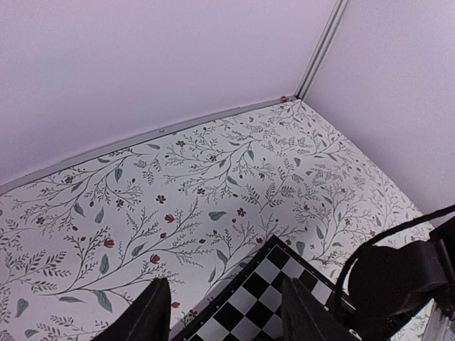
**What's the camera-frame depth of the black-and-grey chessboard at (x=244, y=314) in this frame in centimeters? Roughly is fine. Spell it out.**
twenty-nine centimetres

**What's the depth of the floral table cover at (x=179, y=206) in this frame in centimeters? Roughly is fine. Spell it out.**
forty centimetres

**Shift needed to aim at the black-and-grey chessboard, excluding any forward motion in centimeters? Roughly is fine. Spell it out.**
right: two centimetres; down: twenty-two centimetres

